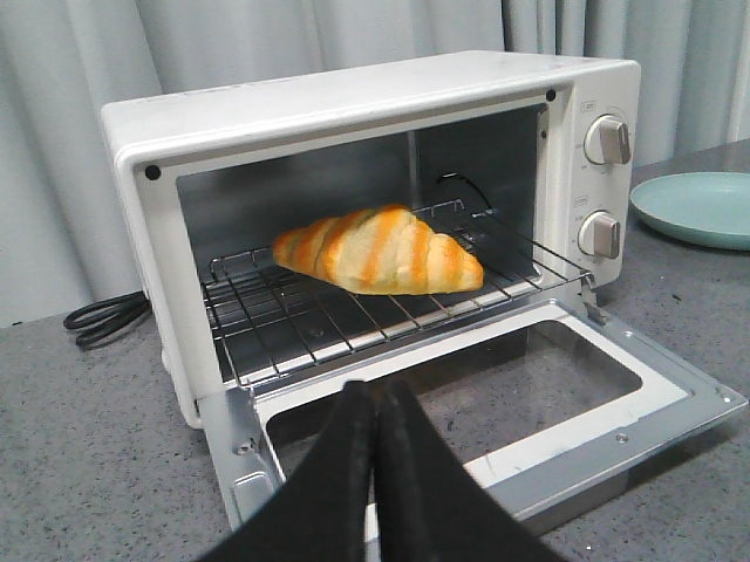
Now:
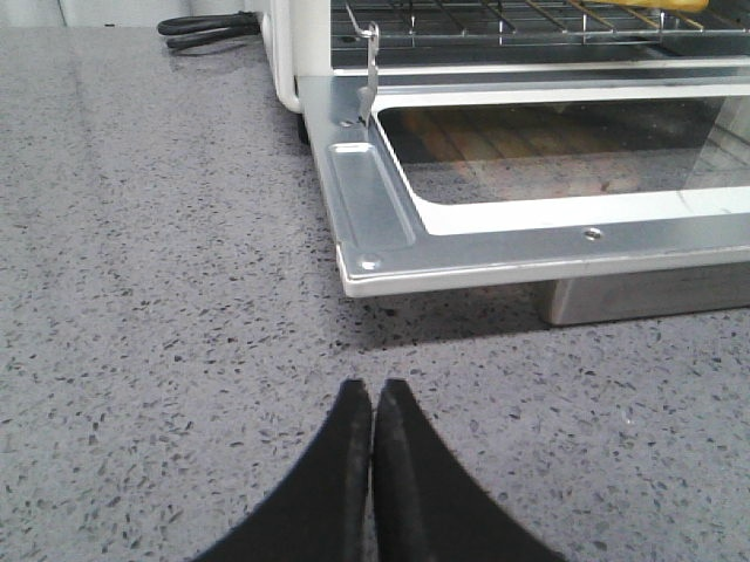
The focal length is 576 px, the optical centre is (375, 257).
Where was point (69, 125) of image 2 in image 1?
[5, 470]
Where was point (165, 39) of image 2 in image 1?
[73, 333]
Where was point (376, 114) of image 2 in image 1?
[265, 426]
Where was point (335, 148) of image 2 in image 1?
[237, 484]
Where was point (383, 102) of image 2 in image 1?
[269, 409]
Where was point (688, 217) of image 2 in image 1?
[493, 485]
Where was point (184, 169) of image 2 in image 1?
[115, 498]
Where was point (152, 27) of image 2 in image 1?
[58, 317]
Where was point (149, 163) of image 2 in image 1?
[83, 500]
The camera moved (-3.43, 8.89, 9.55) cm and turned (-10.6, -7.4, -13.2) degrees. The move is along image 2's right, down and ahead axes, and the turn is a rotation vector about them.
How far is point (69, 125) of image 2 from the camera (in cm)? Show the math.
Match in image 1: (5, 470)
Lens distortion: small
Without the rotation = (5, 470) rotated by (10.6, 7.4, 13.2) degrees = (90, 274)
Parallax in y = 274 − 125 = 149 px
Pixels from centre = 274 − 257 = 17 px
Depth = (focal length × move down − pixels from centre × move ahead) / parallax = (576 × 8.89 − 17 × 9.55) / 149 = (5120.64 − 162.35) / 149 = 4958.29 / 149 = 33.3 cm
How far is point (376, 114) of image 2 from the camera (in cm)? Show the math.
Match in image 1: (265, 426)
Lens distortion: small
Without the rotation = (265, 426) rotated by (10.6, 7.4, 13.2) degrees = (321, 294)
Parallax in y = 294 − 114 = 180 px
Pixels from centre = 294 − 257 = 37 px
Depth = (focal length × move down − pixels from centre × move ahead) / parallax = (576 × 8.89 − 37 × 9.55) / 180 = (5120.64 − 353.35) / 180 = 4767.29 / 180 = 26.5 cm
